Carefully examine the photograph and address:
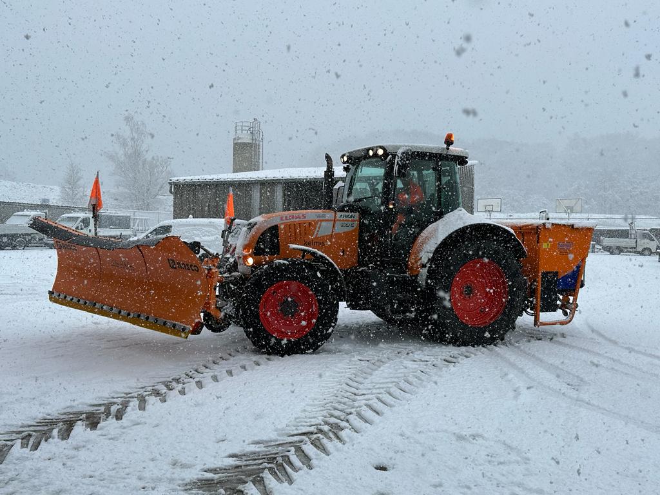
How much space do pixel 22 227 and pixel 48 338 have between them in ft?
62.9

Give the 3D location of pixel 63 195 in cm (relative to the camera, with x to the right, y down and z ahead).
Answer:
(-2886, -562, 5450)

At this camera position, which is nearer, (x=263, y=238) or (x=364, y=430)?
(x=364, y=430)

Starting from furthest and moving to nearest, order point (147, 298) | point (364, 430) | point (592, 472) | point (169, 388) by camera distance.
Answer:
point (147, 298), point (169, 388), point (364, 430), point (592, 472)

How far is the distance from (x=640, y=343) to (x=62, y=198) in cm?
5897

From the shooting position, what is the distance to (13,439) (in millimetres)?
2982

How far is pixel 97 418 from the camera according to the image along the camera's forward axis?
333 cm

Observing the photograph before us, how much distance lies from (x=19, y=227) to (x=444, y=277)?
71.2 feet

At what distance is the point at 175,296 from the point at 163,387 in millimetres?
956

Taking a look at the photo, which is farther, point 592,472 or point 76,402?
point 76,402

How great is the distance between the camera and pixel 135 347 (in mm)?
5285

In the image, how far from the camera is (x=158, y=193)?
47812 mm

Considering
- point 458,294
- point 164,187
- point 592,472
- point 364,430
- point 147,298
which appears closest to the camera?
point 592,472

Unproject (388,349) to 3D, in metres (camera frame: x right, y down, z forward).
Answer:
(0.63, 1.10, 5.45)

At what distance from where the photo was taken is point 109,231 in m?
25.6

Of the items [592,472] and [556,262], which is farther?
[556,262]

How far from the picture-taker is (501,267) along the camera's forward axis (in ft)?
18.7

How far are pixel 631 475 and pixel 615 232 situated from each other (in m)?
41.5

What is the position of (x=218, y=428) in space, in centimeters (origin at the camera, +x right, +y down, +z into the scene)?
(-71, 115, 319)

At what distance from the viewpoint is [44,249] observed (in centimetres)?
2300

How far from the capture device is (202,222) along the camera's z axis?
47.9 feet

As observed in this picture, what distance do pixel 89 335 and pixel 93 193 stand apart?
461 cm

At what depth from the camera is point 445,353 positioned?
17.3ft
